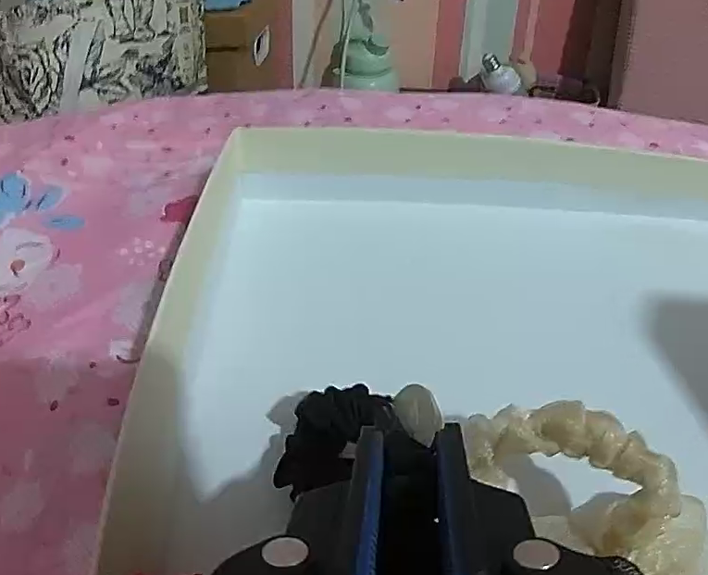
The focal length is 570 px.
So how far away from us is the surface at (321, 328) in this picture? ~18.6 cm
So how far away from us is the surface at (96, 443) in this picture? ~15.0 cm
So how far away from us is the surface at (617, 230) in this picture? ~22.9 cm
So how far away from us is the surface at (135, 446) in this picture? ~11.9 cm
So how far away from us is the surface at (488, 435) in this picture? ~12.0 cm
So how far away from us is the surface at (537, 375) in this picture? ~17.2 cm
